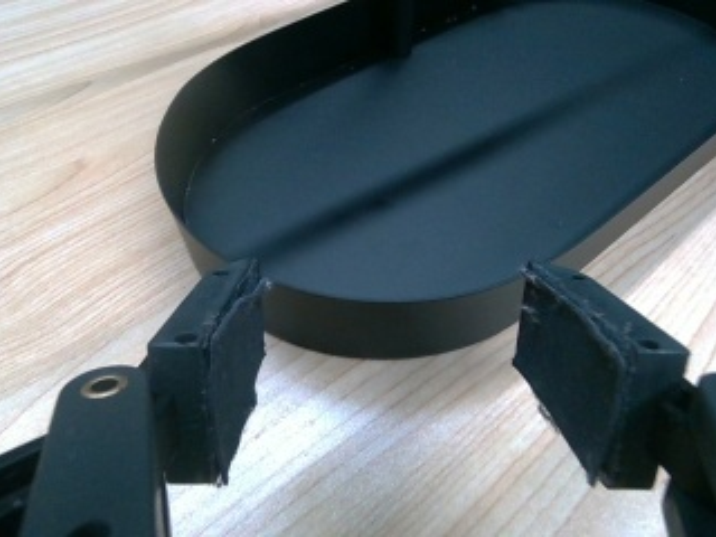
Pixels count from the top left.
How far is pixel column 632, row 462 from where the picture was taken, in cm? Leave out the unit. 7.2
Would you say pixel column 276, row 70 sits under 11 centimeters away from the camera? No.
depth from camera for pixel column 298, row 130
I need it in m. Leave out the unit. 0.210
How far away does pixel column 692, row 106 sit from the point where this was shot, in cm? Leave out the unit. 22.2
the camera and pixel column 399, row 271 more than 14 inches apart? No.
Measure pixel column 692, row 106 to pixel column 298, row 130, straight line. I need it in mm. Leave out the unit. 178
